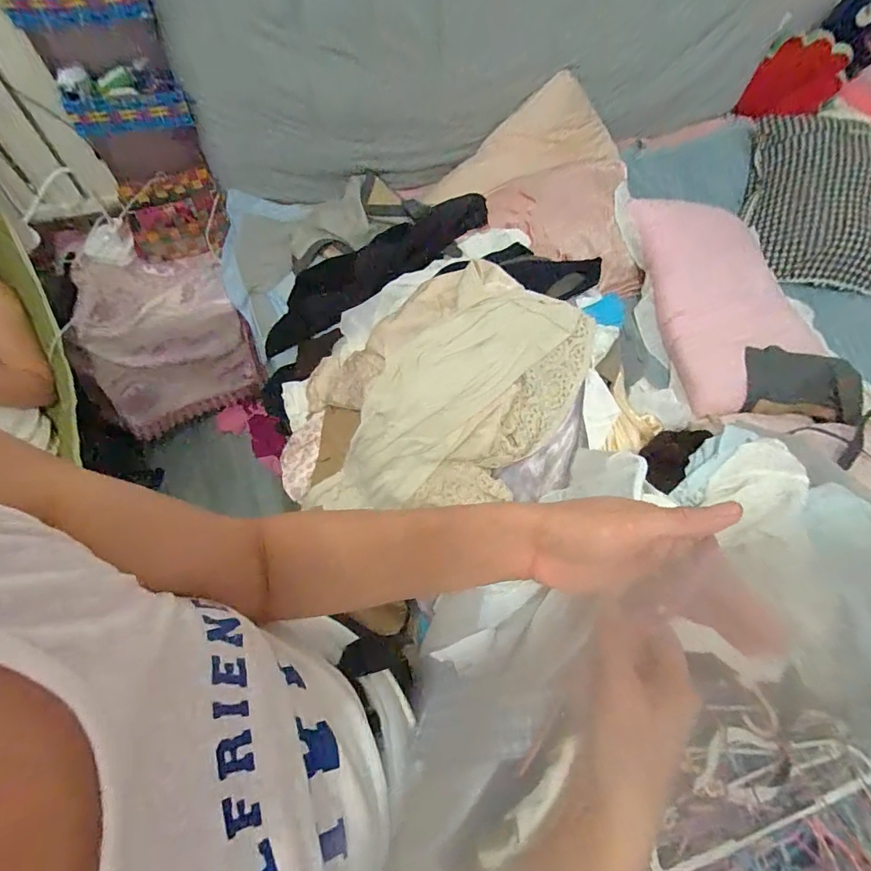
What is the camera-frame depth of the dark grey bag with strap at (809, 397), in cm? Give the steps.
Edges: (747, 347), (870, 417)
True size across the line of sight ~ 32.5 cm
Size in the image = sqrt((870 - 747)**2 + (417 - 347)**2) = 142 px
Focal length ~ 450 px
Distance = focal length * true size / size in the image = 450 * 32.5 / 142 = 103.0 cm
